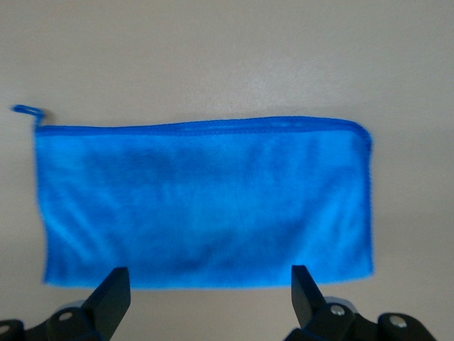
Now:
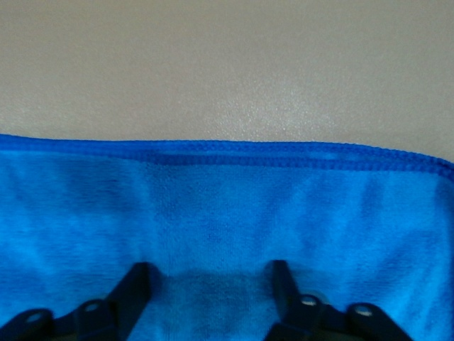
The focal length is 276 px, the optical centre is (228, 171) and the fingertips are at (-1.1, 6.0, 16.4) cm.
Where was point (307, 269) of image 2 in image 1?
[276, 195]
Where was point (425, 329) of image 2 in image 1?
[350, 227]
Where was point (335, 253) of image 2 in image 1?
[293, 184]
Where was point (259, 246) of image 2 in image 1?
[246, 182]
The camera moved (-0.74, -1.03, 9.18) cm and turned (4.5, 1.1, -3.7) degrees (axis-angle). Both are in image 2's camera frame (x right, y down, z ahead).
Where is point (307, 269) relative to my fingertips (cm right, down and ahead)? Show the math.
Match in image 1: (276, 195)
Lens distortion: small
Corrected for the turn = (276, 195) rotated by (-4.5, -1.1, 3.7) degrees = (269, 220)
Shift in y = 220 − 269 = -49 px
Pixels from centre = 220 − 171 = 49 px
Depth = (focal length × move down − pixels from centre × move ahead) ÷ shift = (276 × (-1.03) − 49 × 9.18) ÷ (-49) = (-284.28 − 449.82) ÷ (-49) = -734.1 ÷ (-49) = 15.0 cm
Right of the camera = (x − centre x) × depth ÷ focal length = (307 − 228) × 15.0 ÷ 276 = 4.3 cm
Down from the camera = (y − centre y) × depth ÷ focal length = (269 − 171) × 15.0 ÷ 276 = 5.3 cm
From the fingertips = (right, down, depth) − fingertips = (4.3, 5.3, 15.0) − (-1.1, 6.0, 16.4) = (5.4, -0.7, -1.4) cm
Between the fingers? no
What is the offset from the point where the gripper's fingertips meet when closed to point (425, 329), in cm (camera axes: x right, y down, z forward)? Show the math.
Match in image 1: (350, 227)
Lens distortion: small
Corrected for the turn = (350, 227) rotated by (-4.5, -1.1, 3.7) degrees = (342, 257)
Shift in x = 342 − 425 = -83 px
Pixels from centre = 342 − 228 = 114 px
Depth = (focal length × move right − pixels from centre × move ahead) ÷ shift = (276 × (-0.74) − 114 × 9.18) ÷ (-83) = (-204.24 − 1046.52) ÷ (-83) = -1250.76 ÷ (-83) = 15.1 cm
Right of the camera ≈ 10.9 cm
Down from the camera ≈ 8.8 cm
From the fingertips = (right, down, depth) − fingertips = (10.9, 8.8, 15.1) − (-1.1, 6.0, 16.4) = (12.0, 2.8, -1.3) cm
Between the fingers? no
